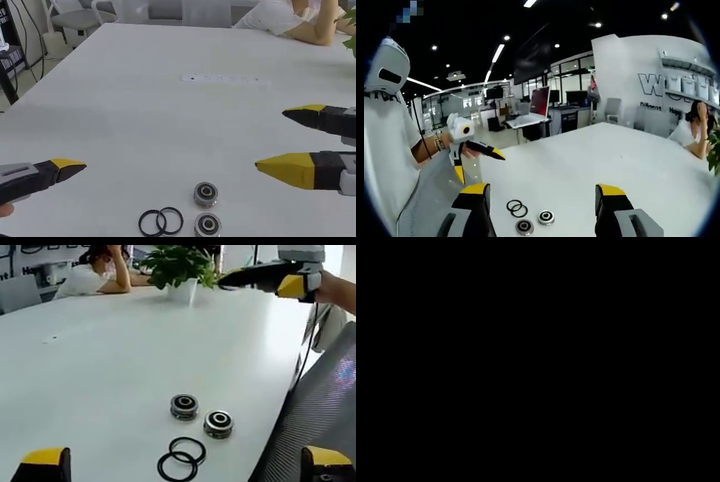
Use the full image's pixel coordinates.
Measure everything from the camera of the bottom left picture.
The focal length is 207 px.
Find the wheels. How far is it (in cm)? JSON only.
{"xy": [184, 406], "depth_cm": 29.4}
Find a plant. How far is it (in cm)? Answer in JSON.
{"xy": [178, 268], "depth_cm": 88.4}
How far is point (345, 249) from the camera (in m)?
3.835
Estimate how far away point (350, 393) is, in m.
0.207
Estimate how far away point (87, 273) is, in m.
0.995
